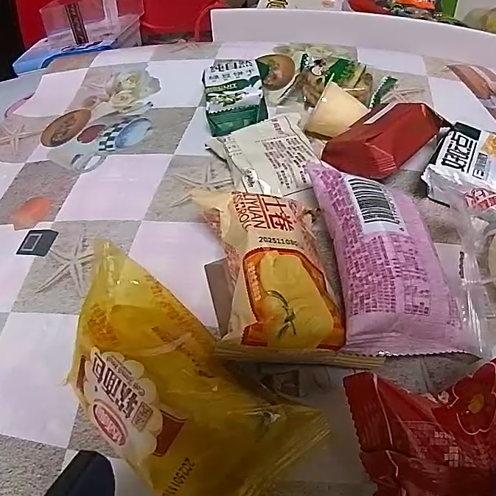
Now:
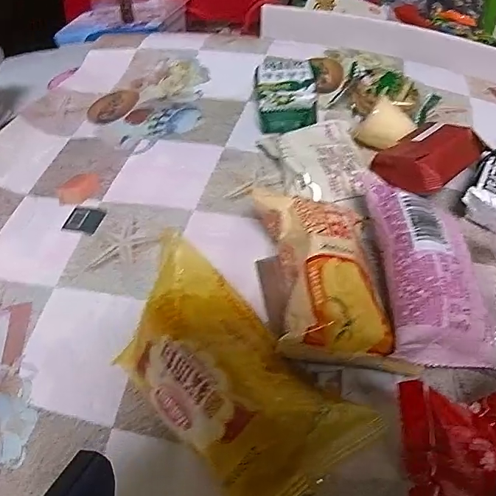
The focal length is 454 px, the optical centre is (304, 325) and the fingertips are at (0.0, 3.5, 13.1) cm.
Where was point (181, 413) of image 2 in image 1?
[115, 428]
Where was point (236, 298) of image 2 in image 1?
[175, 303]
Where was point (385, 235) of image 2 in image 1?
[334, 222]
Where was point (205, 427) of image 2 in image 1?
[137, 441]
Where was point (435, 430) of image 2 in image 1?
[392, 426]
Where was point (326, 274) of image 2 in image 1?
[264, 268]
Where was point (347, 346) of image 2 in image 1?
[293, 343]
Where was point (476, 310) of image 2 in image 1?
[436, 291]
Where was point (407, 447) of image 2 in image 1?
[364, 447]
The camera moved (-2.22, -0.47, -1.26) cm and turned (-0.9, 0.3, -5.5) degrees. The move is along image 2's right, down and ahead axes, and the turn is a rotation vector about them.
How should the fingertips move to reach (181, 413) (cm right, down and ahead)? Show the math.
In image 1: (115, 428)
Lens distortion: too large to triangulate
Depth by eye ≈ 14.5 cm
Right of the camera ≈ -4.1 cm
Down from the camera ≈ 2.9 cm
Offset = (right, down, depth) − fingertips = (-4.1, 2.9, 14.5) − (0.0, 3.5, 13.1) = (-4.1, -0.6, 1.4) cm
Between the fingers? no
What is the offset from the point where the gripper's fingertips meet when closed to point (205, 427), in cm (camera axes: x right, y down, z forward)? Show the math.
In image 1: (137, 441)
Lens distortion: too large to triangulate
Depth by eye ≈ 14.0 cm
Right of the camera ≈ -3.2 cm
Down from the camera ≈ 3.3 cm
Offset = (right, down, depth) − fingertips = (-3.2, 3.3, 14.0) − (0.0, 3.5, 13.1) = (-3.2, -0.2, 0.9) cm
Between the fingers? maybe
